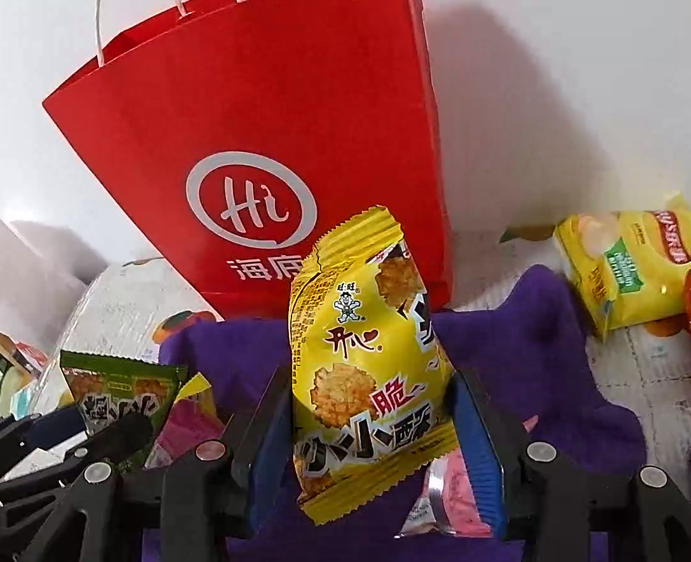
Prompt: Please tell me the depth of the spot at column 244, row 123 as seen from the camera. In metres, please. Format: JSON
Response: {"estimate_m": 0.183}

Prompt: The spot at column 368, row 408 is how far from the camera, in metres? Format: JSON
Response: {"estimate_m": 0.103}

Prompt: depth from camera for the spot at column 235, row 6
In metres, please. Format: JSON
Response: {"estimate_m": 0.131}

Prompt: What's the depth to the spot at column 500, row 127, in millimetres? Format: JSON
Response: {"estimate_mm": 296}

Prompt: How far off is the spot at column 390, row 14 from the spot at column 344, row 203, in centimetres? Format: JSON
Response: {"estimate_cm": 11.4}

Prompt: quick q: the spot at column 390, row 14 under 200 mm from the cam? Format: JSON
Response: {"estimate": true}

